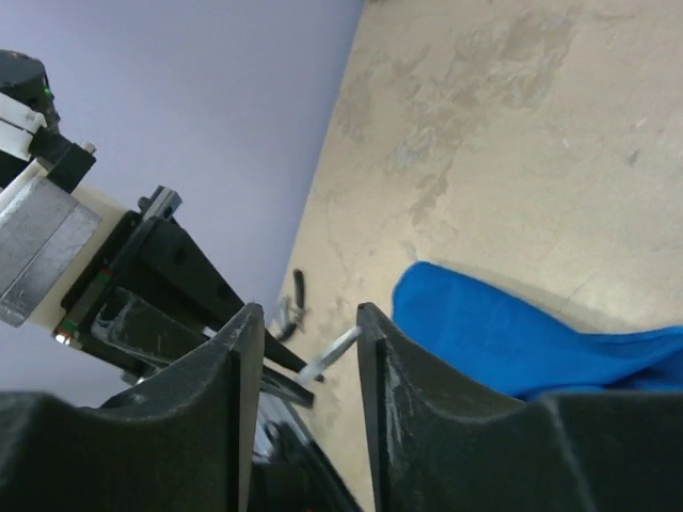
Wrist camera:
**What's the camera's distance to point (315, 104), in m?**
Maybe 0.743 m.

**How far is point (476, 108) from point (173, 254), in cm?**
They're about 34.1 cm apart.

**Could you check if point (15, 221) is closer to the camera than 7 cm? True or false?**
False

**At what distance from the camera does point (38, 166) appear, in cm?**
Maybe 13.7 cm.

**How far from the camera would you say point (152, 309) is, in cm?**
19.0 cm, roughly.

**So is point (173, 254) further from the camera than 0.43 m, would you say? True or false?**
False

